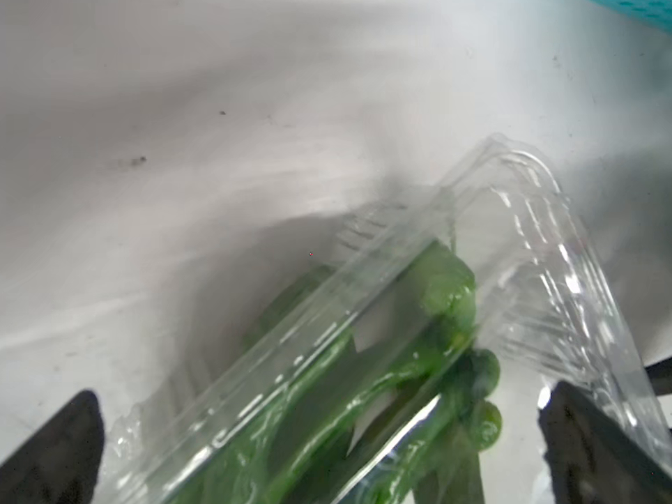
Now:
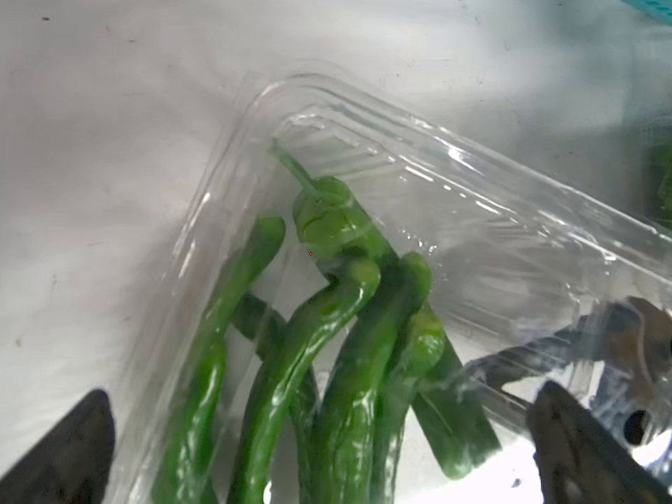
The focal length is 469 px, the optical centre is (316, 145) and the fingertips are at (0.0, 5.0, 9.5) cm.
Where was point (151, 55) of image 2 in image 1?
[304, 137]
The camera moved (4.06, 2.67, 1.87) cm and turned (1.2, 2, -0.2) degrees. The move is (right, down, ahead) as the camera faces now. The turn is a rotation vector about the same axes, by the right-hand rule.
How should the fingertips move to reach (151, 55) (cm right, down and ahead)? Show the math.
Same point in image 1: (304, 137)
Lens distortion: small
With the camera's turn undone = (304, 137) rotated by (-1.2, -2, 0.2) degrees = (288, 147)
Disparity in x = 288 − 151 = 137 px
Pixels from centre = 288 − 316 = -28 px
Depth = (focal length × move right − pixels from centre × move ahead) ÷ disparity = (469 × 4.06 − (-28) × 1.87) ÷ 137 = (1904.14 − (-52.36)) ÷ 137 = 1956.5 ÷ 137 = 14.3 cm
Right of the camera = (x − centre x) × depth ÷ focal length = (151 − 316) × 14.3 ÷ 469 = -5.0 cm
Down from the camera = (y − centre y) × depth ÷ focal length = (55 − 145) × 14.3 ÷ 469 = -2.7 cm
From the fingertips = (right, down, depth) − fingertips = (-5.0, -2.7, 14.3) − (0.0, 5.0, 9.5) = (-5.0, -7.7, 4.8) cm
Between the fingers? no
